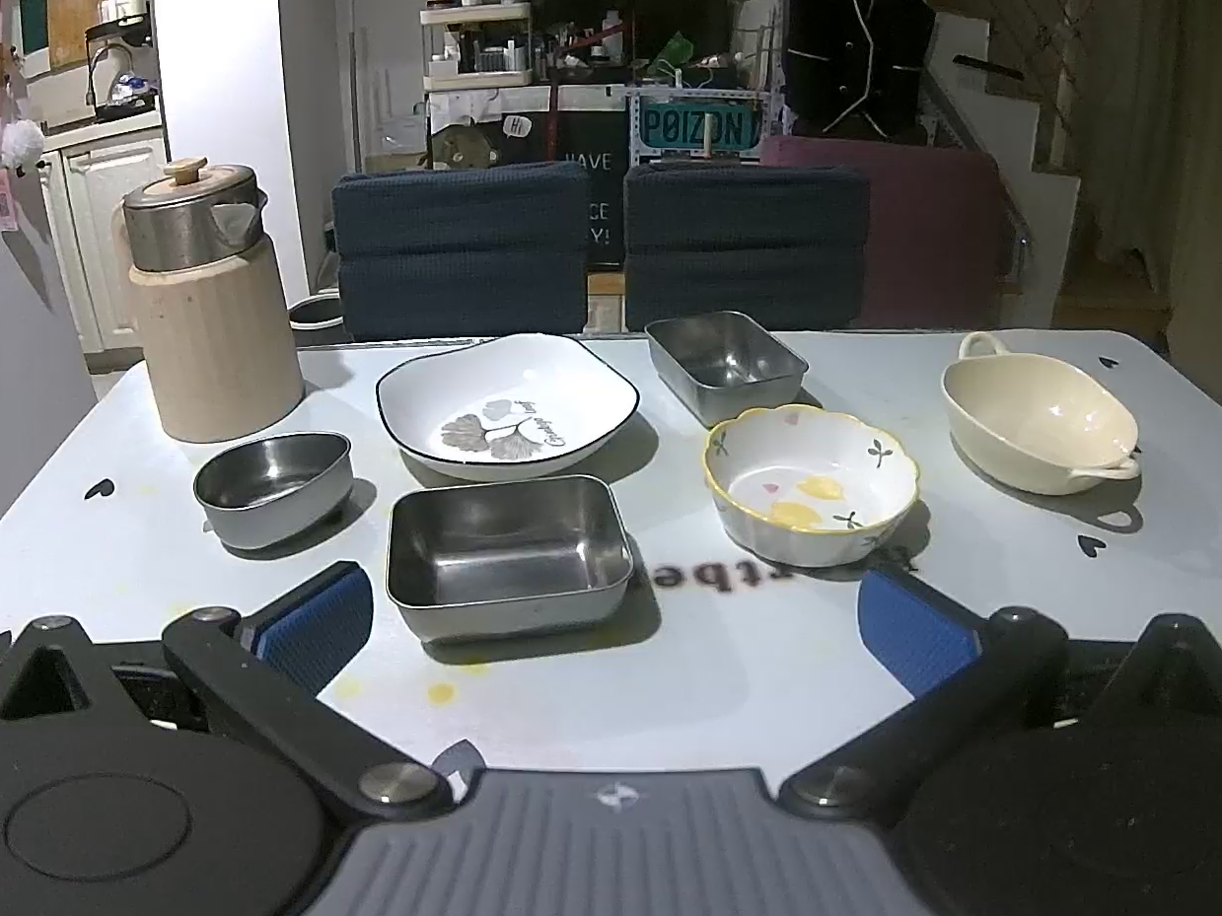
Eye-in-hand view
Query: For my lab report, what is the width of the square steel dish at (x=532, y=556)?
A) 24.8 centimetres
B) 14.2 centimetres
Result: B
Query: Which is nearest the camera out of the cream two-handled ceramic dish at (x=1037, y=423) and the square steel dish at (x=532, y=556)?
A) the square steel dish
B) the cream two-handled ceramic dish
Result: A
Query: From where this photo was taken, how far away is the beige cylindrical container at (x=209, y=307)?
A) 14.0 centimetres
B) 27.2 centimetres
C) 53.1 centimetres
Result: C
